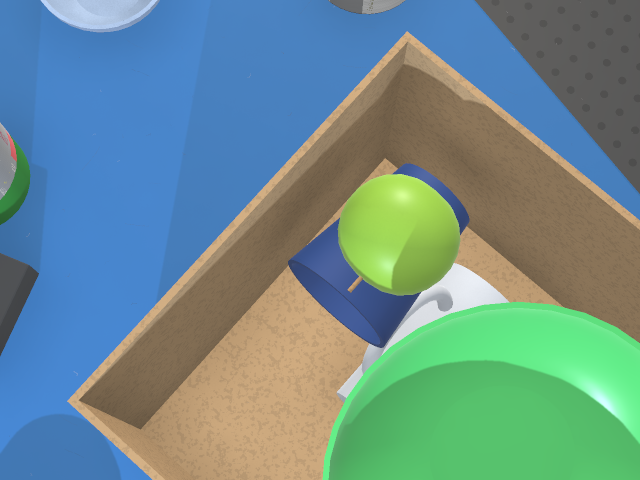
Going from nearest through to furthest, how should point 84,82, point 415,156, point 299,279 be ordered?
point 299,279 < point 415,156 < point 84,82

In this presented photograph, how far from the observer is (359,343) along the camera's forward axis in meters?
0.82

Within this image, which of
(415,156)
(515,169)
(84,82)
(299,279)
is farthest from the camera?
(84,82)

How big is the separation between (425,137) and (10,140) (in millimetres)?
277

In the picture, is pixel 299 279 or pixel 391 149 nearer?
pixel 299 279

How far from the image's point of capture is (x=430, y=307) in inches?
30.42

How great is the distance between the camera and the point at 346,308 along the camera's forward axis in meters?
0.75

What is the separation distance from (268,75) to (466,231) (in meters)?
0.18

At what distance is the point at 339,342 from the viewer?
2.706ft

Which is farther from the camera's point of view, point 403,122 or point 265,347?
point 265,347

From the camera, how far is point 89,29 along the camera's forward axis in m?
0.84

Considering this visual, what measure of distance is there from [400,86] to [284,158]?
168mm

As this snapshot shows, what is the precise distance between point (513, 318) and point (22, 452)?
0.37m

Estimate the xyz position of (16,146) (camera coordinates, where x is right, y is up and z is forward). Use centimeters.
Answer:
(-20.7, 6.4, 82.5)

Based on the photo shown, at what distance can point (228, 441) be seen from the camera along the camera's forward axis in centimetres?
81.0

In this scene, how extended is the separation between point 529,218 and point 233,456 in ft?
0.83

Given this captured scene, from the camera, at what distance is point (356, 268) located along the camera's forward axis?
0.65 metres

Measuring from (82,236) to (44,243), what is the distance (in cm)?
2.7

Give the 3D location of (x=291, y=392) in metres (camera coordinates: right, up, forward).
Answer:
(-0.019, -0.103, 0.817)

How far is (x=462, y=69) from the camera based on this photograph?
34.30 inches

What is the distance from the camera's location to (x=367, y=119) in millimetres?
701

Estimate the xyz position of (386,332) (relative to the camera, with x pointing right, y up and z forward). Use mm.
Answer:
(38, -53, 696)

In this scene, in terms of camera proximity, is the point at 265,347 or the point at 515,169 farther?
the point at 265,347
